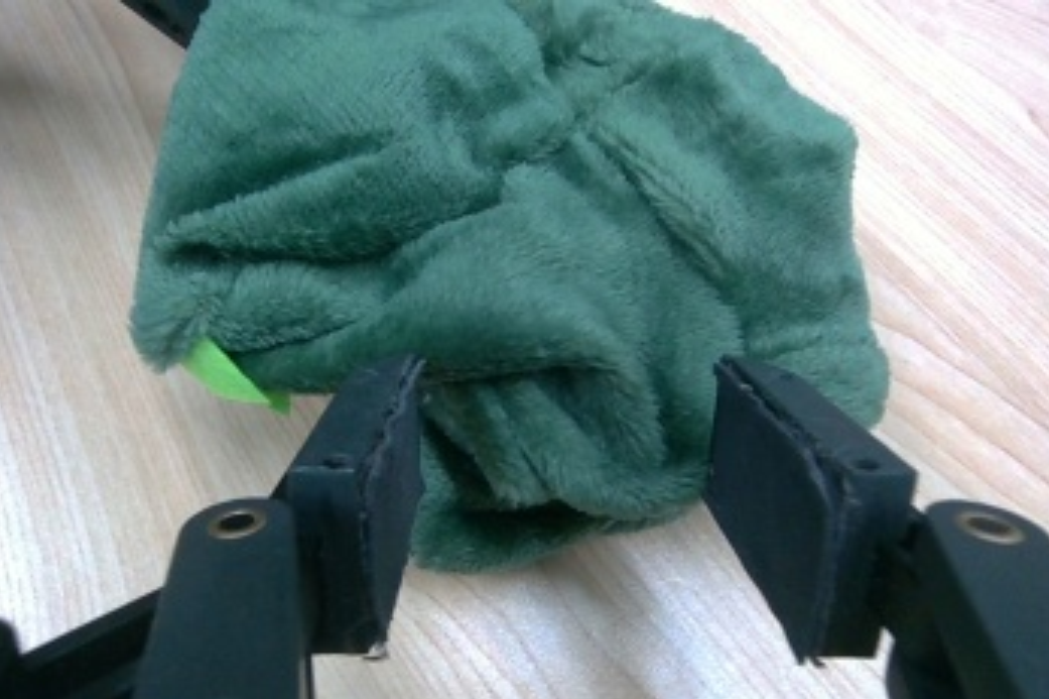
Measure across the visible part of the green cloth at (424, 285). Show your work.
Real size ≈ 14.1 cm
Edge pixels: (137, 285), (863, 285)
Apparent size = 863 − 137 = 726 px
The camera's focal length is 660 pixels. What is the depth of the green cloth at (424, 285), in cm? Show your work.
Distance from the camera = focal length × real size / apparent size = 660 × 14.1 / 726 = 12.8 cm
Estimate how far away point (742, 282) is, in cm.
12.1
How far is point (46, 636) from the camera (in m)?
0.134
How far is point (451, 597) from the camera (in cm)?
14.0
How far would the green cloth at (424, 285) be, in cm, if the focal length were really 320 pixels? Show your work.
Distance from the camera = focal length × real size / apparent size = 320 × 14.1 / 726 = 6.2 cm
